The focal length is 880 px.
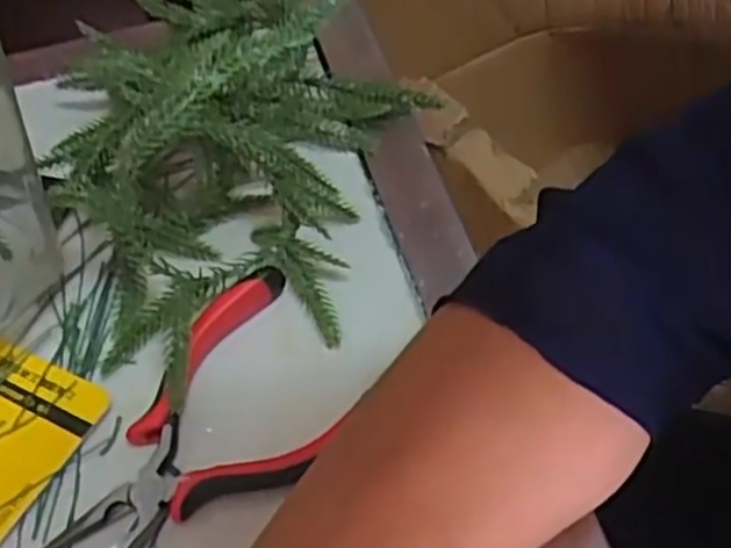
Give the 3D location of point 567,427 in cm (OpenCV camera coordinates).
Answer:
(5.8, 4.5, 25.2)

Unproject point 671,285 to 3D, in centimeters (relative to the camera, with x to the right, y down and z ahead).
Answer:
(9.3, 0.4, 27.0)

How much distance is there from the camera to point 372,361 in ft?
1.10

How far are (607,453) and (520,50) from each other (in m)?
1.17

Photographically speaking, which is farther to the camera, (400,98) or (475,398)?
(400,98)

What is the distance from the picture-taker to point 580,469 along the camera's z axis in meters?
0.26

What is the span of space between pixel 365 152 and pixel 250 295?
0.10 metres

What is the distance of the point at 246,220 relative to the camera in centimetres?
38.1

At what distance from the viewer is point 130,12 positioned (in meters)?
0.95

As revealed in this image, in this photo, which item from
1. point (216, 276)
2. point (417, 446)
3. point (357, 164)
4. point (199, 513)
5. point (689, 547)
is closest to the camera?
point (417, 446)

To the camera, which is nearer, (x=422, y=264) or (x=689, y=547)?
(x=422, y=264)

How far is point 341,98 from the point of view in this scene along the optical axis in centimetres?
42.3

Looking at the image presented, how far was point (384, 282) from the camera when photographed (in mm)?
357

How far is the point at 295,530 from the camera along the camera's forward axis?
212 millimetres

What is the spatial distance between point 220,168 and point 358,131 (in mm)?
73

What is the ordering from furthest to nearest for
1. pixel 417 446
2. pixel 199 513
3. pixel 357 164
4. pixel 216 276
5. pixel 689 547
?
pixel 689 547 → pixel 357 164 → pixel 216 276 → pixel 199 513 → pixel 417 446

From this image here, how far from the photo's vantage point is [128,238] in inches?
13.20

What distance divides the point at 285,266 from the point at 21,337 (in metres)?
0.11

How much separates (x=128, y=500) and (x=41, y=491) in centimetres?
3.5

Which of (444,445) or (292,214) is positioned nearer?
(444,445)

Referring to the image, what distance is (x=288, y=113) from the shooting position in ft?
1.34

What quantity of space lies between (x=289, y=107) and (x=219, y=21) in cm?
6.2

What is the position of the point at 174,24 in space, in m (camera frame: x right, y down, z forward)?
(-0.092, -0.119, 0.436)
